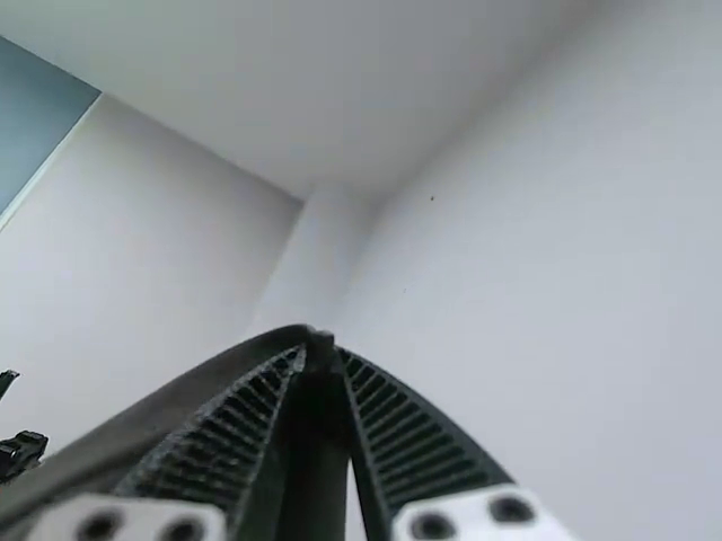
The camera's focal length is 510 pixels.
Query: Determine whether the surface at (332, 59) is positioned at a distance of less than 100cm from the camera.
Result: No.
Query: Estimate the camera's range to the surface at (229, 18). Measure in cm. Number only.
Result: 175.3
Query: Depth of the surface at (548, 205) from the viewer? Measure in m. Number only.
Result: 1.134
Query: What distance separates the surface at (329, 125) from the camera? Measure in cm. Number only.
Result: 201.3
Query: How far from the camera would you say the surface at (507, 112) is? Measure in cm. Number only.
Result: 158.6
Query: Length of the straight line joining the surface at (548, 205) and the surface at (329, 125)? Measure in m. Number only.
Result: 1.105
